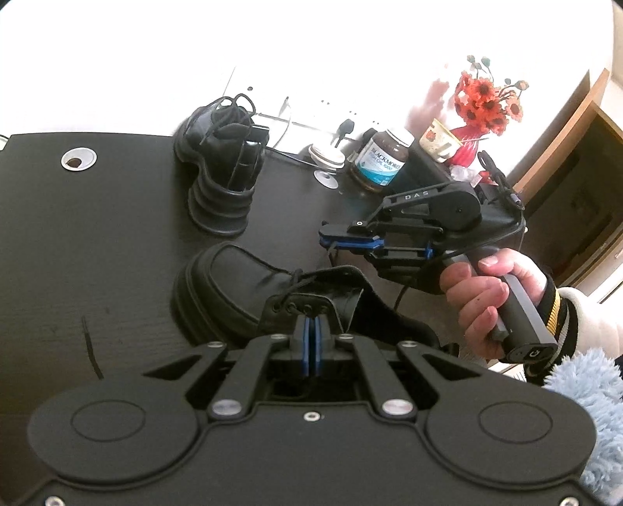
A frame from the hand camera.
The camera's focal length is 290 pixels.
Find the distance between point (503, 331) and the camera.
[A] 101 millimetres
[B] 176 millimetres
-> B
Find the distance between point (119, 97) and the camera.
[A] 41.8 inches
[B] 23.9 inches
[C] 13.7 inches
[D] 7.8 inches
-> C
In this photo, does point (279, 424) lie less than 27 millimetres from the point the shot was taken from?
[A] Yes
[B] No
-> B
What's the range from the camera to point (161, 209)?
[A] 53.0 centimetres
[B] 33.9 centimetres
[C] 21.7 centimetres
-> B
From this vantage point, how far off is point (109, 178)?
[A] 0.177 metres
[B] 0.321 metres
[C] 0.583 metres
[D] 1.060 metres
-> B
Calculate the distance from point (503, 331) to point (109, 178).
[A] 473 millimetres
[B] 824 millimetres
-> A
